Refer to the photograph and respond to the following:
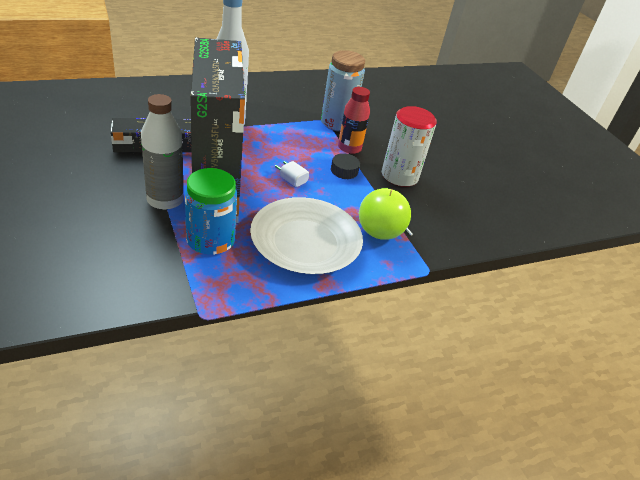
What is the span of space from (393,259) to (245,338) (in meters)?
1.007

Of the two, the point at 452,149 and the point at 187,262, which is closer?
the point at 187,262

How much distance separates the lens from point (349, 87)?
1004mm

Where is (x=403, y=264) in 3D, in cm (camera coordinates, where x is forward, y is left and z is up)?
(82.6, -12.2, -3.6)

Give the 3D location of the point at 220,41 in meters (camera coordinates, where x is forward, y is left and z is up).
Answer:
(0.813, 0.143, 0.284)

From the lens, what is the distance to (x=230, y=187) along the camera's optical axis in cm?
73.2

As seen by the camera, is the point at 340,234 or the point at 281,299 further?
the point at 340,234

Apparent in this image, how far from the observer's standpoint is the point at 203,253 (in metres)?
0.777

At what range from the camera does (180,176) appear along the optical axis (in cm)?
82.4

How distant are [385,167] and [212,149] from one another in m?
0.334

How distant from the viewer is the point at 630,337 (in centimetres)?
196.9

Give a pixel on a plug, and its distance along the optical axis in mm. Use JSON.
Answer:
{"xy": [293, 173], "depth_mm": 914}

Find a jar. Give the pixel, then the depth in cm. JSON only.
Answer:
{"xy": [210, 211], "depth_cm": 72.7}

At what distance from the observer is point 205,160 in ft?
2.487

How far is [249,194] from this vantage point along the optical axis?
896mm

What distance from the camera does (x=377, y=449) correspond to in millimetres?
1531

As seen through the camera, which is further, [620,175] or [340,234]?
[620,175]

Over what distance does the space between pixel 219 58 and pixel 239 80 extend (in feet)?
0.211

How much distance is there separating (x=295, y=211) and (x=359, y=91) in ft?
0.828
